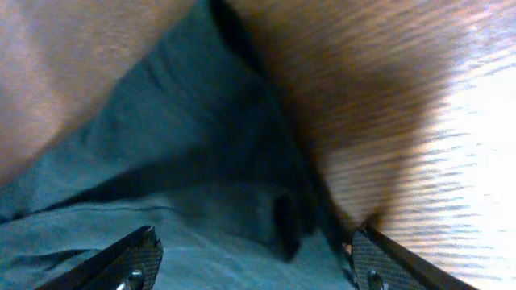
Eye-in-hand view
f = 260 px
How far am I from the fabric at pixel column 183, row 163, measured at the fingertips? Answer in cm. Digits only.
4.3
